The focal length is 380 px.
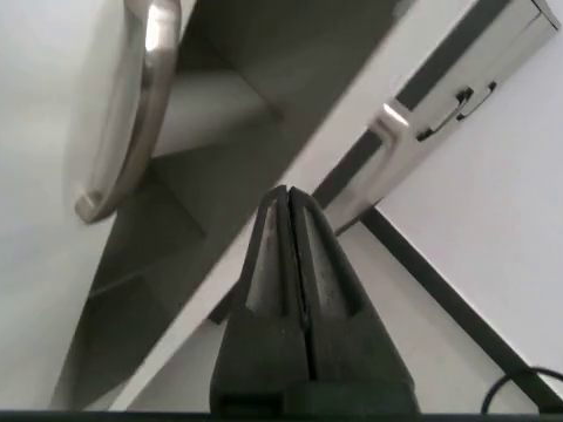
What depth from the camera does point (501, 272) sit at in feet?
3.606

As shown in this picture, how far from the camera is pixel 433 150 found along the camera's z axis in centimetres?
103.3

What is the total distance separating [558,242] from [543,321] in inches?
9.83

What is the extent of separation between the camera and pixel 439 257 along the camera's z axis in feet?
3.878

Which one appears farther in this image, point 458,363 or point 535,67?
point 458,363

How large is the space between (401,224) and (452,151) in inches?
10.68

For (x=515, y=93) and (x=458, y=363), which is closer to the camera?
(x=515, y=93)

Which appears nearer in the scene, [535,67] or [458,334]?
[535,67]

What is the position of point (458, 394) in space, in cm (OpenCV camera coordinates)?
(49.8, 52.2, 108.8)

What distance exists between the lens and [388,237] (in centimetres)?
124.8

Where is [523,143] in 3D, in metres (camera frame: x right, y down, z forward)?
(0.586, -0.164, 0.952)

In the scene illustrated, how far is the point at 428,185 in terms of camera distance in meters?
1.118

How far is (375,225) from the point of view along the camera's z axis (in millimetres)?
1255

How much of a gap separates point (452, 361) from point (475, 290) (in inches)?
8.86

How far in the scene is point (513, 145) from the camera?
965mm

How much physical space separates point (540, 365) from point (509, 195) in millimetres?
536

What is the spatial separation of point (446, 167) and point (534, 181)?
20.6cm

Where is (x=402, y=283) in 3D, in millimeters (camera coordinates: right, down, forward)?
(384, 232, 1235)

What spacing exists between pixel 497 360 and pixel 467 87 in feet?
3.083

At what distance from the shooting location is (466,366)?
1.163 m

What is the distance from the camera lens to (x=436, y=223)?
114.5 centimetres
